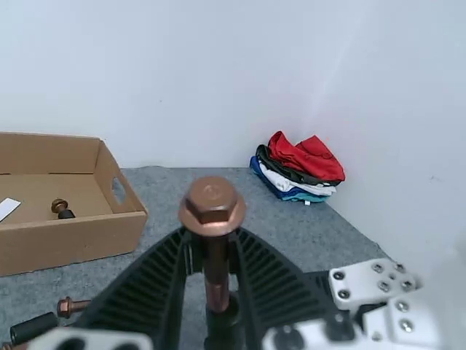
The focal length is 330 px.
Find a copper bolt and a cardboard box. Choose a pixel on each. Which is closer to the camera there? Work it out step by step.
Copper bolt: at (67, 306), depth ≈ 32.2 cm
Cardboard box: at (44, 168), depth ≈ 48.8 cm
Compare the depths: 32.2 < 48.8
Answer: copper bolt
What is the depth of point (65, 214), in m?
0.420
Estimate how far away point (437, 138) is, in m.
0.625
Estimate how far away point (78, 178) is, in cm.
51.7
